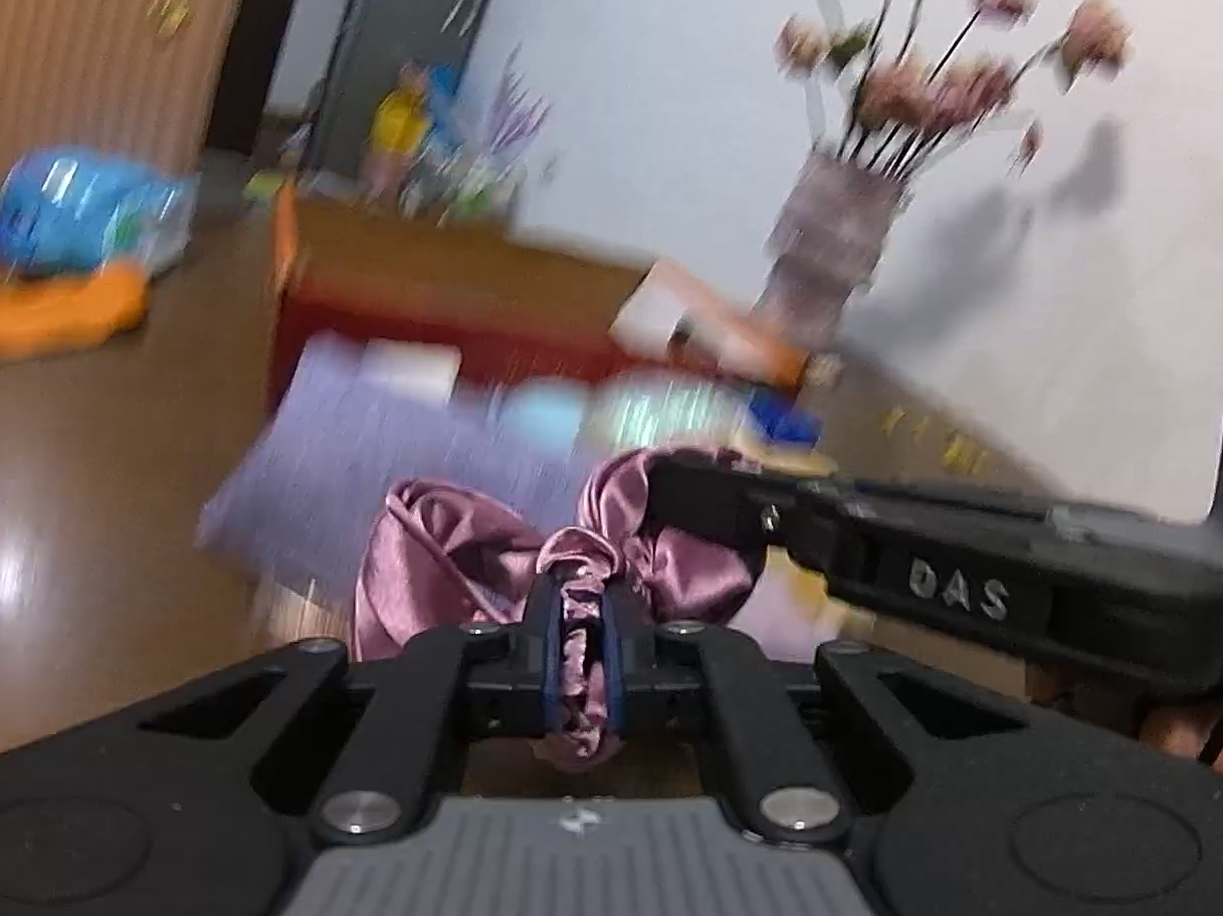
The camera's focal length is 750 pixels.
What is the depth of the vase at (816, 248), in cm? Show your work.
True size ~ 12.8 cm
Edge pixels: (772, 229), (872, 273)
Apparent size = sqrt((872 - 772)**2 + (273 - 229)**2) = 109 px
Distance = focal length * true size / apparent size = 750 * 12.8 / 109 = 88.1 cm
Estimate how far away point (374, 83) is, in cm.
285.7
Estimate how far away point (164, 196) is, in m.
0.447
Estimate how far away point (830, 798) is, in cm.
6.0
